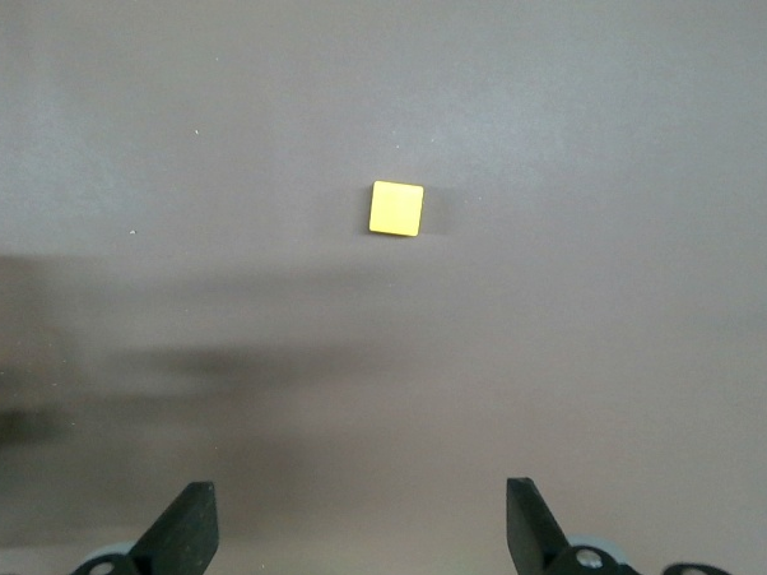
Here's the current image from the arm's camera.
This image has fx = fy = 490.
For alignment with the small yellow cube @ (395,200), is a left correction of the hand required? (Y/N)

N.

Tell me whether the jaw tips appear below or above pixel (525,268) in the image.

Below.

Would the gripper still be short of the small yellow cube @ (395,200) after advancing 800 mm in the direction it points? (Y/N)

N.

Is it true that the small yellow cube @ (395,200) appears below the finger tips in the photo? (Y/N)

N.

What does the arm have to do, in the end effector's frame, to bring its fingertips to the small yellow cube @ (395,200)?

Right by 16 mm, then up by 129 mm, then forward by 364 mm.

